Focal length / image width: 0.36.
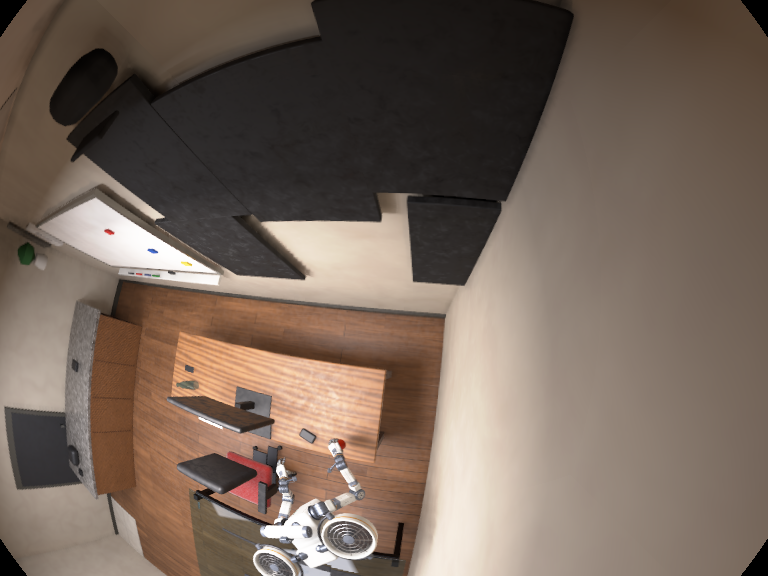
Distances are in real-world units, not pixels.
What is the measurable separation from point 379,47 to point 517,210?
1.623 feet

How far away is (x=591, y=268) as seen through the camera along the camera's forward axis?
29.5 centimetres

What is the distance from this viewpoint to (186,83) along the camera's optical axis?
15.12 inches

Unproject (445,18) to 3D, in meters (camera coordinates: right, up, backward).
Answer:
(0.095, 0.418, -0.275)

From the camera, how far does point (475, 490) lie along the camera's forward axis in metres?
0.656

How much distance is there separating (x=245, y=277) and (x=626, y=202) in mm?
2459

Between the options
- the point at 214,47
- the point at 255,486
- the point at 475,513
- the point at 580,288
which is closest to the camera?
the point at 580,288

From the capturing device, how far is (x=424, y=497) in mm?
2110

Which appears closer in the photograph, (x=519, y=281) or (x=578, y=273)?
(x=578, y=273)

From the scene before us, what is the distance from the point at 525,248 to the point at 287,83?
2.046 feet

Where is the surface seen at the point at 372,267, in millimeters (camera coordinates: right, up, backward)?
(-67, 120, -1614)

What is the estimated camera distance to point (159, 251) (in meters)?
1.504

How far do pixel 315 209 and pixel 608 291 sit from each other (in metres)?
0.879

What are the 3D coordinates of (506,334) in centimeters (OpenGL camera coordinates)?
(32.1, -12.2, -66.8)

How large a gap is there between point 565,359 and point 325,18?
0.660 metres

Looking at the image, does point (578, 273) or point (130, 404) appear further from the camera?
point (130, 404)

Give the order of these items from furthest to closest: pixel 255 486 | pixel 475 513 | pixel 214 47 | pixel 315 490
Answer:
pixel 315 490
pixel 255 486
pixel 475 513
pixel 214 47

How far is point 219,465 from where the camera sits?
1625 mm

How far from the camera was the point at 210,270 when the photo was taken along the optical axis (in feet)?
6.001

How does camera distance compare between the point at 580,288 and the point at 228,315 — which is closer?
the point at 580,288

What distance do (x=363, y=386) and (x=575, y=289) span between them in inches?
69.69

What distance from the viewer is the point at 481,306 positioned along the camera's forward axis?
102.3 centimetres

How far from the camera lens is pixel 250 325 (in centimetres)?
294.2
